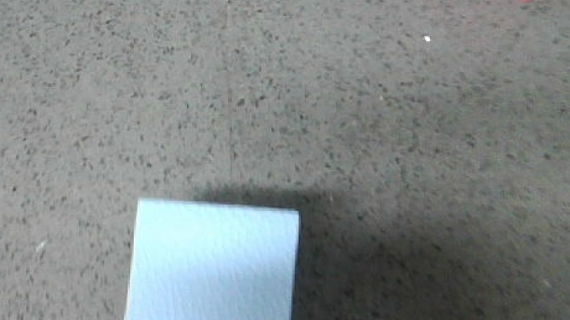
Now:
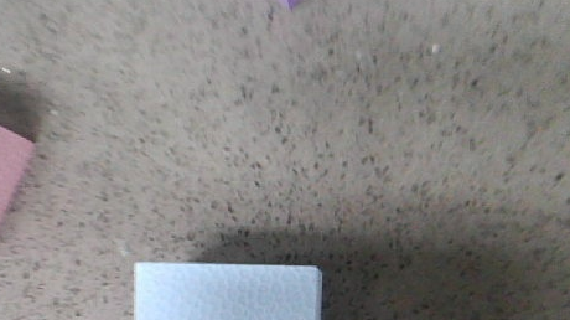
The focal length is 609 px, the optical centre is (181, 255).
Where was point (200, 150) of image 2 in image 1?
out of view
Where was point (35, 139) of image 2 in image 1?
out of view
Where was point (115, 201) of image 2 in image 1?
out of view
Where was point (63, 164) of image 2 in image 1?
out of view
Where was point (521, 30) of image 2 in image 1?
out of view
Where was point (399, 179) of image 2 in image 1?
out of view
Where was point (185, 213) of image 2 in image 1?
out of view
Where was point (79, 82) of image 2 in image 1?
out of view
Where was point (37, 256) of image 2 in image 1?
out of view
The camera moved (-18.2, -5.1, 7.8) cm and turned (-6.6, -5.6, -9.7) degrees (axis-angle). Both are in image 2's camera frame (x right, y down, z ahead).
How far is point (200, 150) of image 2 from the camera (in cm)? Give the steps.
In image 1: out of view, so can't triangulate
Depth ~ 26.2 cm
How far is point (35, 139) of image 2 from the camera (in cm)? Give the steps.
In image 1: out of view, so can't triangulate
Depth ~ 28.2 cm
